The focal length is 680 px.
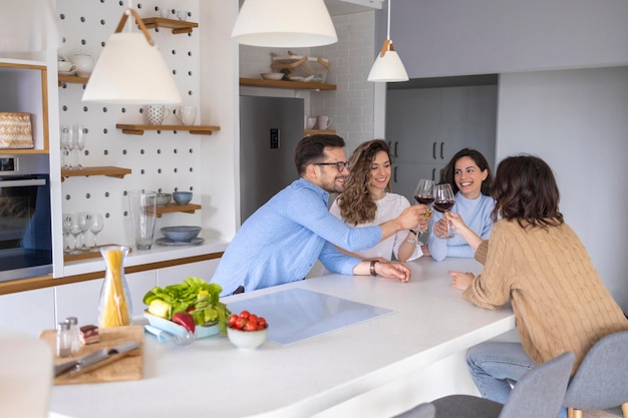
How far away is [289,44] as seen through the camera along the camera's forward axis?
2.34 metres

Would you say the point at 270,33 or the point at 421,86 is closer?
the point at 270,33

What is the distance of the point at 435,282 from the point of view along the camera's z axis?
308 centimetres

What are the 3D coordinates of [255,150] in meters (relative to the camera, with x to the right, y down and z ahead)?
(-0.47, -0.46, 5.41)

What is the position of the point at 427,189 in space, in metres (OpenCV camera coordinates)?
(0.51, -0.08, 3.02)

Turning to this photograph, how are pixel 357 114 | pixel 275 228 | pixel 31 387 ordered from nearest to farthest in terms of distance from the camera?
1. pixel 31 387
2. pixel 275 228
3. pixel 357 114

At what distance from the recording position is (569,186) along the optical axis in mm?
6141

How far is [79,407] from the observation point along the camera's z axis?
1589mm

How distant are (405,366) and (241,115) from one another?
3.60m

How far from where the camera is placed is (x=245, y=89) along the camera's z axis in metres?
6.00

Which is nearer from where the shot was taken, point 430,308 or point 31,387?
point 31,387

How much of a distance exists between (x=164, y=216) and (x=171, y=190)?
0.62ft

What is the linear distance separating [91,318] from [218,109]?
1752 millimetres

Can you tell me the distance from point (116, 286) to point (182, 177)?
2.97 meters

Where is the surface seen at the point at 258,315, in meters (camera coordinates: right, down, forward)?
(-0.20, 0.38, 2.42)

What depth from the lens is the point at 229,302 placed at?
2.59 metres

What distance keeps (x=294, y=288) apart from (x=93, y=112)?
227 cm

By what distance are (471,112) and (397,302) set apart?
551 cm

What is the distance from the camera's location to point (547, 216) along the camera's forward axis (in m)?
2.66

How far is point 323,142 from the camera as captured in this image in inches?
127

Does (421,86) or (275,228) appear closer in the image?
(275,228)

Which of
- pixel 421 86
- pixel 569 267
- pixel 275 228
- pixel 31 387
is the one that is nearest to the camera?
pixel 31 387

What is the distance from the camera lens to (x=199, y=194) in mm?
5145
